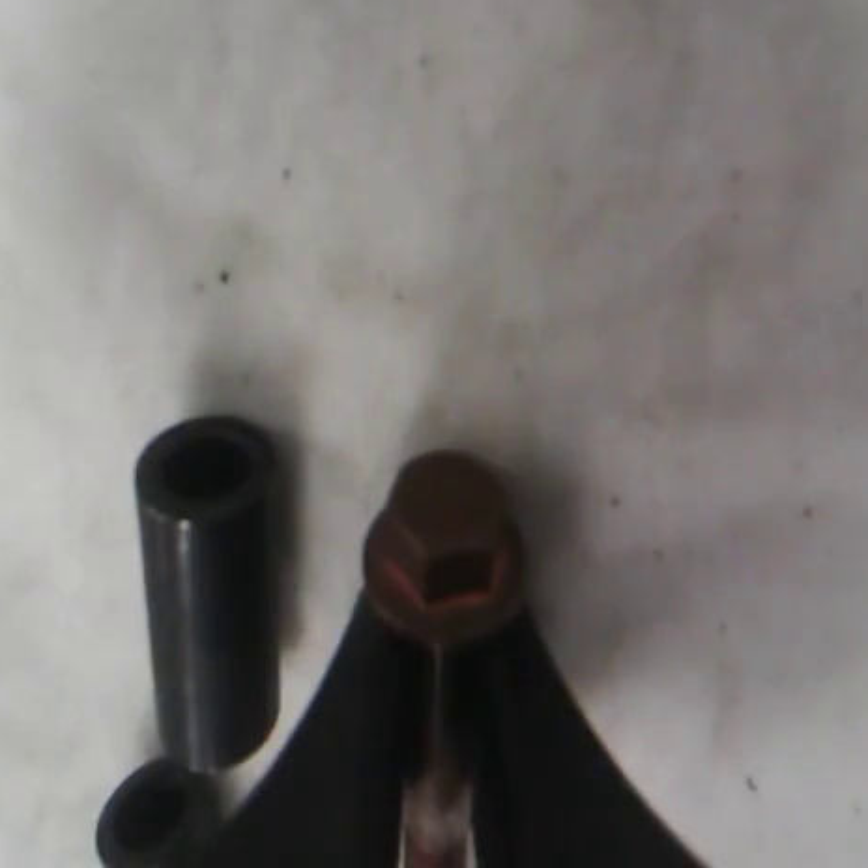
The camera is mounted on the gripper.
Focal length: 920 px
Determine whether the sleeve is narrower than 30 millimeters. Answer yes or no. Answer: yes
In the real world, how long is the sleeve? Answer in mm. Answer: The longest measurement of the sleeve is around 40 millimeters.
Please tell me the depth of the sleeve as seen from the camera. Answer in mm. Answer: The estimated depth of the sleeve from the camera is 93 millimeters.
